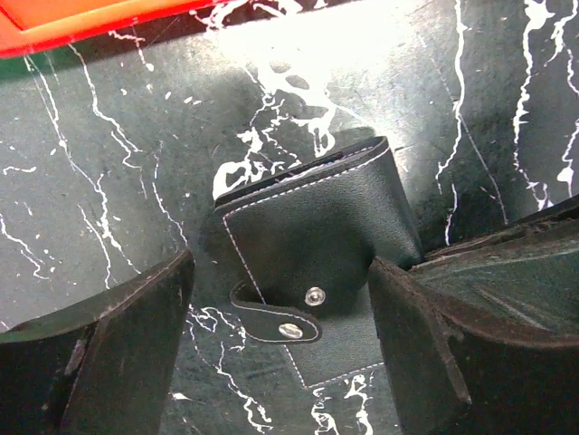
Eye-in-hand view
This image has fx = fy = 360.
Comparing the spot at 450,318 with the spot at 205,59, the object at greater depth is the spot at 205,59.
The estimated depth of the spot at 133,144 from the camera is 14 cm.
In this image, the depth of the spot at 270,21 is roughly 13 cm.
